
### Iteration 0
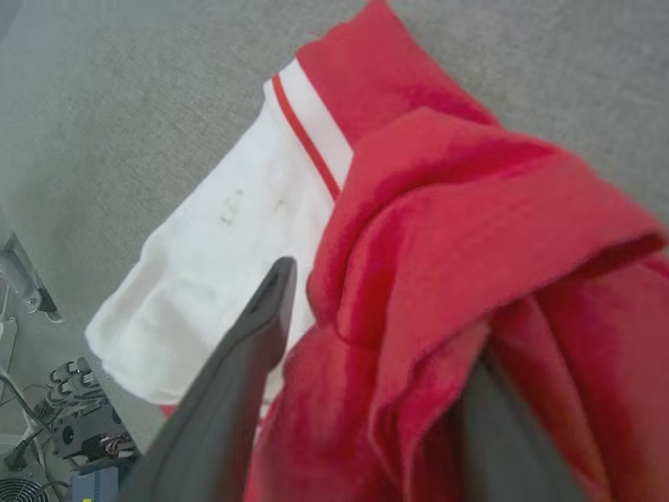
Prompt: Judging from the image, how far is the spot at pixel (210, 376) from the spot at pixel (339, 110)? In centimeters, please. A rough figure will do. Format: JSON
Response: {"result_cm": 11}

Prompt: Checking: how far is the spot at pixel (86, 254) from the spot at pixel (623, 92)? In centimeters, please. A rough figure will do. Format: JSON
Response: {"result_cm": 27}

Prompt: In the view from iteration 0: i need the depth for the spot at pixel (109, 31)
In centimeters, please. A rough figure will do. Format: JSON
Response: {"result_cm": 24}


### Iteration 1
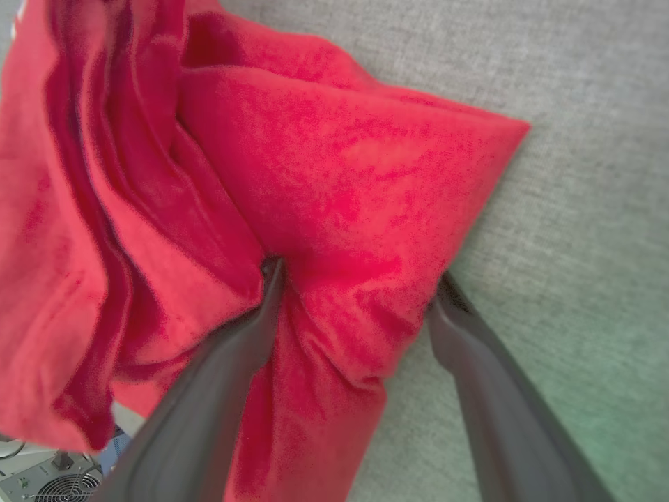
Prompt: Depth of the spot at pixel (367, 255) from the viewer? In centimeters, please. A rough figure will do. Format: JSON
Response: {"result_cm": 10}


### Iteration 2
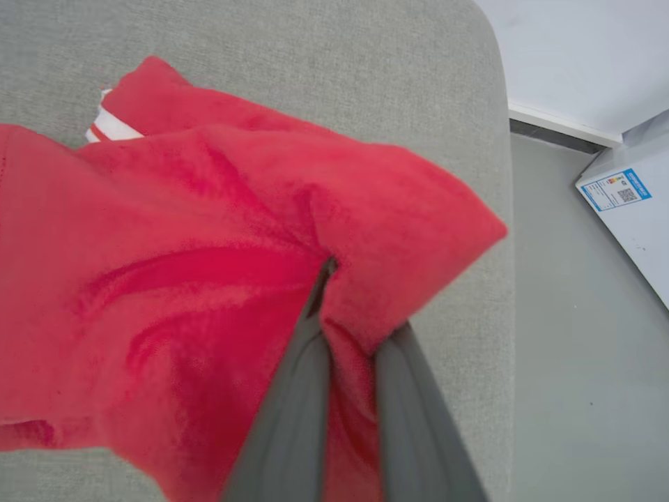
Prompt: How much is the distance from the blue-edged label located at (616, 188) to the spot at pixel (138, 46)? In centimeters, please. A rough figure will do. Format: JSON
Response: {"result_cm": 81}


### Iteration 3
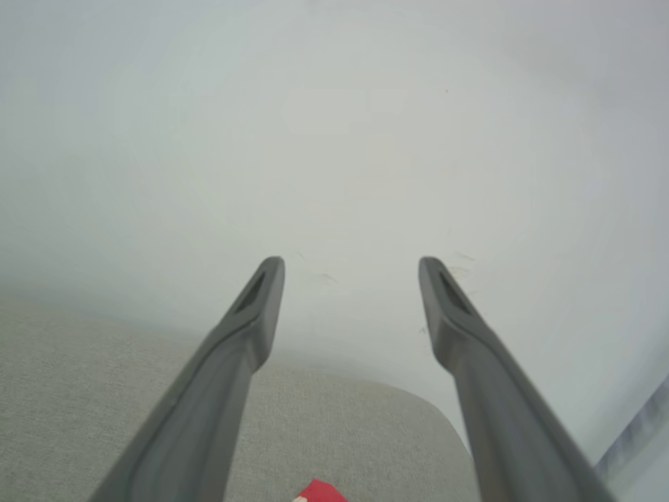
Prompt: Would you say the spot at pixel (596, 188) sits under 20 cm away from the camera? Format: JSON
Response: {"result": false}

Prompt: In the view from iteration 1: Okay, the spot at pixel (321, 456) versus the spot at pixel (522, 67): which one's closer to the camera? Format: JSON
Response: {"result": "spot at pixel (522, 67)"}

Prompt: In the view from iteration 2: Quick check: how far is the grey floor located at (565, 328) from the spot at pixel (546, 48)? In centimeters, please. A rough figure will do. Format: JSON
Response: {"result_cm": 49}

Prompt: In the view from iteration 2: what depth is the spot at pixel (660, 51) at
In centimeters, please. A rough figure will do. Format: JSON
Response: {"result_cm": 46}

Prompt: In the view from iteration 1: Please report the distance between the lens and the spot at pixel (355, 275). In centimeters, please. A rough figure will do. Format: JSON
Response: {"result_cm": 10}

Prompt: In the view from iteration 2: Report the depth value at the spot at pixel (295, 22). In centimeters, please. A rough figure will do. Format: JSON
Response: {"result_cm": 23}

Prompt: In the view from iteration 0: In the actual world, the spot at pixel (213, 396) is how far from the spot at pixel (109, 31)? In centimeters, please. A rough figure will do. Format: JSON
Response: {"result_cm": 29}

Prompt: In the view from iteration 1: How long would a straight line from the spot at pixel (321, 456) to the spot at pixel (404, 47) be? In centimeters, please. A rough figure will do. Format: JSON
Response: {"result_cm": 12}

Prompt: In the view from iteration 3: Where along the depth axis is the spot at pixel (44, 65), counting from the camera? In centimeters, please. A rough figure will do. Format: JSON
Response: {"result_cm": 45}

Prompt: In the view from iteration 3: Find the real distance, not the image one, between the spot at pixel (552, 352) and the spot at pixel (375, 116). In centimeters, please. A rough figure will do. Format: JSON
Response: {"result_cm": 51}

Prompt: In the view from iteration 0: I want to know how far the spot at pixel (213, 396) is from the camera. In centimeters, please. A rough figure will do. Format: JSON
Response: {"result_cm": 7}

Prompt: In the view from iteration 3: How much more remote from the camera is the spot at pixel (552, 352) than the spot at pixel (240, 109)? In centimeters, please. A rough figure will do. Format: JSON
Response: {"result_cm": 13}

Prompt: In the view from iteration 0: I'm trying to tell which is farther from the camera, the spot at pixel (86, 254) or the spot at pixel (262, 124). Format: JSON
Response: {"result": "spot at pixel (86, 254)"}

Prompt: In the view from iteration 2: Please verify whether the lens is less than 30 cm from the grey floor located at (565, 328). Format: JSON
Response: {"result": false}

